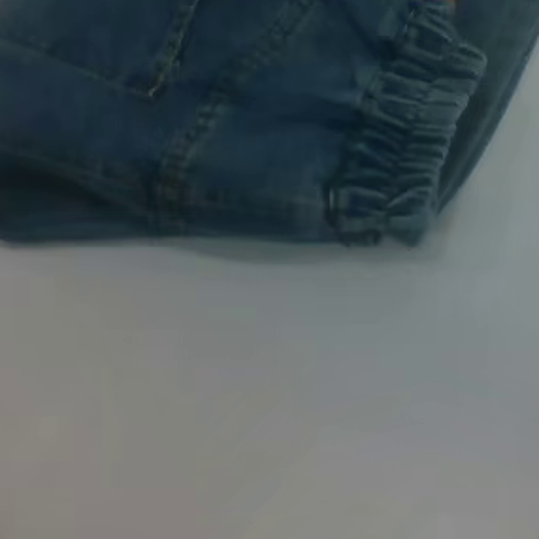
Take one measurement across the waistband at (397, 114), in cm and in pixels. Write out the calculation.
Actual size: about 4.4 cm
Edges: (363, 101), (452, 135)
Apparent size = sqrt((452 - 363)^2 + (135 - 101)^2) = 95 px
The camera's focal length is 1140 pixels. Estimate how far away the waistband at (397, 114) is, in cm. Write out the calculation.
Depth = focal length * actual size / apparent size = 1140 * 4.4 / 95 = 52.8 cm
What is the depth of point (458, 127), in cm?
53.0
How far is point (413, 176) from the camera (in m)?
0.50
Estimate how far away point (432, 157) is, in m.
0.51
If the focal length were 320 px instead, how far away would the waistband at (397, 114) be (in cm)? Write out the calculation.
Depth = focal length * actual size / apparent size = 320 * 4.4 / 95 = 14.8 cm
